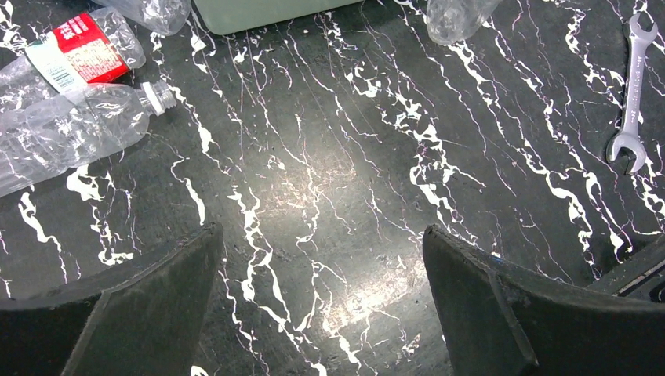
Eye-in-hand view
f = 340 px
end effector lateral offset to the bottle near x=77, y=127 - Left 21.4 cm.
the bottle near x=77, y=127 along-axis offset from the jaw tips - 14.7 cm.
